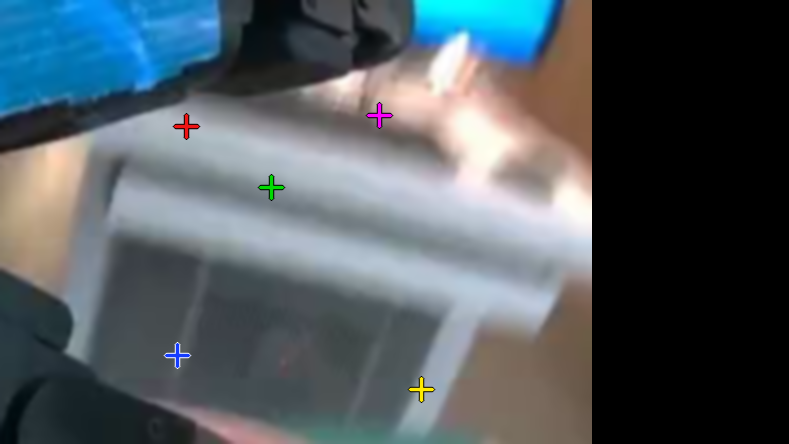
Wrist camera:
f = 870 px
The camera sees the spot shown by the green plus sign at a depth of 1.0 m.
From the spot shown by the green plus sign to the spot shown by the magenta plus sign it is 0.3 m.
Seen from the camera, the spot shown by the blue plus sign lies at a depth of 1.2 m.
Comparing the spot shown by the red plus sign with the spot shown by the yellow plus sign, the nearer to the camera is the spot shown by the red plus sign.
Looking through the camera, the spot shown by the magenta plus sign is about 1.2 m away.
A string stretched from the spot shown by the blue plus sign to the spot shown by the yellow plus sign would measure 0.4 m.
